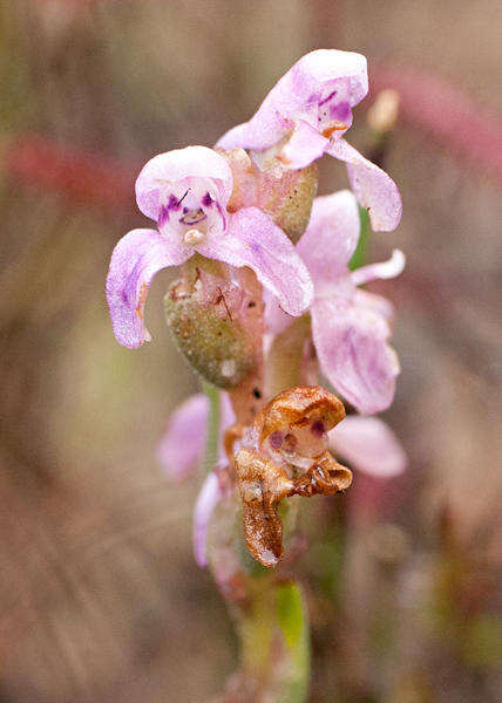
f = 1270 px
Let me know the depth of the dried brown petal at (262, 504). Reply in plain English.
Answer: About 79 mm.
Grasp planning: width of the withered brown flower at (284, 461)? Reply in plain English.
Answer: About 8 mm.
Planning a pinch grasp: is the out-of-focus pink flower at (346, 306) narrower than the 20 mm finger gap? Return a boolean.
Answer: True
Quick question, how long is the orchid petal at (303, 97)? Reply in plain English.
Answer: Looks like 11 mm.
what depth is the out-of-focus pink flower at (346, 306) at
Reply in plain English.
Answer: 89 mm.
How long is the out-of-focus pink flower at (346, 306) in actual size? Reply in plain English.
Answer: It comes to about 15 mm.
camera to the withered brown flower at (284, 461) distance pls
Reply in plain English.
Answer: The depth is 81 mm.
